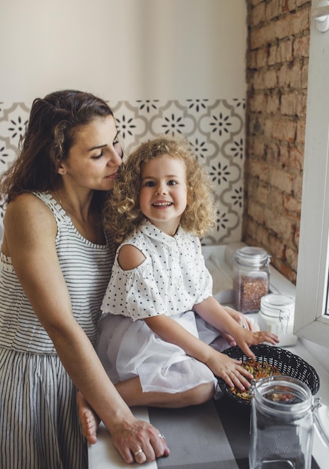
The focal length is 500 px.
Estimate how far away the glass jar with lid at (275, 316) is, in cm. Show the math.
Opposite edges: (278, 293), (278, 346)
Real size ≈ 15.3 cm
Size in pixels = 346 − 293 = 53 px
Depth = focal length × real size / size in pixels = 500 × 15.3 / 53 = 144.3 cm
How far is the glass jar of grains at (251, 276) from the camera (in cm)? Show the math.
Opposite edges: (251, 246), (250, 313)
Real size ≈ 21.9 cm
Size in pixels = √((251 − 250)² + (313 − 246)²) = 67 px
Depth = focal length × real size / size in pixels = 500 × 21.9 / 67 = 163.4 cm
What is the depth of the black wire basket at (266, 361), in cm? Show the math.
Opposite edges: (217, 383), (318, 376)
Real size ≈ 25.4 cm
Size in pixels = √((318 − 217)² + (383 − 376)²) = 101 px
Depth = focal length × real size / size in pixels = 500 × 25.4 / 101 = 125.7 cm
